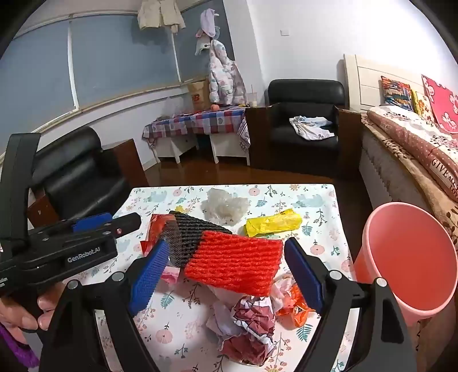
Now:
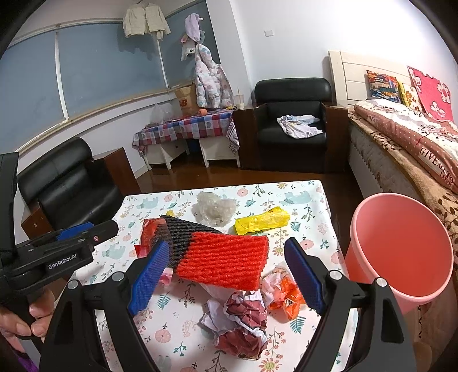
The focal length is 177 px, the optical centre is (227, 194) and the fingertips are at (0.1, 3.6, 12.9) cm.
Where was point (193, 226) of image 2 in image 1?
[203, 224]
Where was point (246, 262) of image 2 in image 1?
[258, 266]
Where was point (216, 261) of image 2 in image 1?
[227, 263]
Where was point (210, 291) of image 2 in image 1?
[218, 293]
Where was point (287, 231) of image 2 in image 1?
[299, 234]
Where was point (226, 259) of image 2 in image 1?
[238, 262]
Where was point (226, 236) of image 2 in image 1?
[239, 237]
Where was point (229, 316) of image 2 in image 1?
[236, 321]
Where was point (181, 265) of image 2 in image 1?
[190, 265]
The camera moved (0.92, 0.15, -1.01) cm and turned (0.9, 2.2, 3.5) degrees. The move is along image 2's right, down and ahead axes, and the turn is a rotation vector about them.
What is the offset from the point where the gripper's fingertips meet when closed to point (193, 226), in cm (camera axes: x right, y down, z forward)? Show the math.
In image 1: (203, 224)
Lens distortion: small
With the camera's turn undone = (203, 224) rotated by (-0.9, -2.2, -3.5) degrees = (198, 229)
Disparity in x = 198 - 193 = 5 px, too small to triangulate
Estimated depth ~ 24.1 cm
Right of the camera ~ -4.8 cm
Down from the camera ~ 4.5 cm
From the fingertips = (right, down, depth) - fingertips = (-4.8, 4.5, 24.1) - (0.1, 3.6, 12.9) = (-4.9, 0.9, 11.2) cm
Between the fingers? no
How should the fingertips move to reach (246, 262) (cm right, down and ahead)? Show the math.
In image 1: (258, 266)
Lens distortion: too large to triangulate
Estimated depth ~ 16.2 cm
Right of the camera ~ 1.8 cm
Down from the camera ~ 6.6 cm
From the fingertips = (right, down, depth) - fingertips = (1.8, 6.6, 16.2) - (0.1, 3.6, 12.9) = (1.7, 3.0, 3.3) cm
Between the fingers? no
